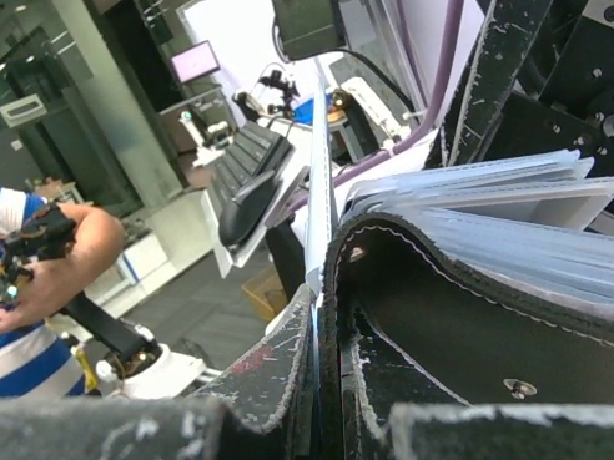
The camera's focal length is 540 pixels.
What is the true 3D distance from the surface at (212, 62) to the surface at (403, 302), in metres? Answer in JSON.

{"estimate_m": 3.704}

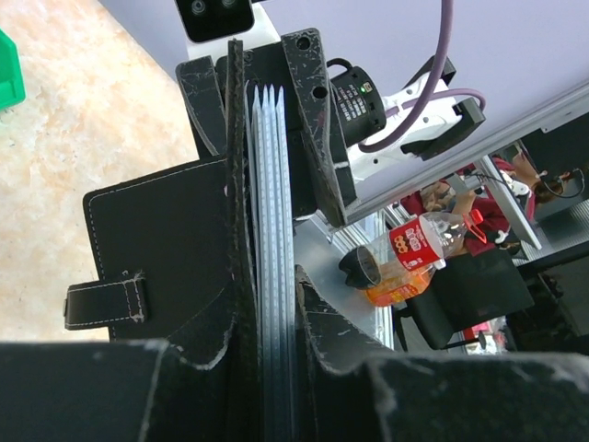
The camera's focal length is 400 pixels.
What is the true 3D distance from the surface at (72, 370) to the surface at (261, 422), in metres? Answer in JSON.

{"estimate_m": 0.069}

